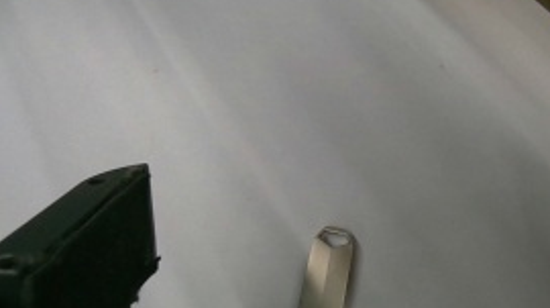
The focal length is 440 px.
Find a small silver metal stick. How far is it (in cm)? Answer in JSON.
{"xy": [322, 300], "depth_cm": 12.4}
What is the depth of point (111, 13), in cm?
17.9
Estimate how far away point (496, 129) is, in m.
0.147
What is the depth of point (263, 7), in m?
0.176
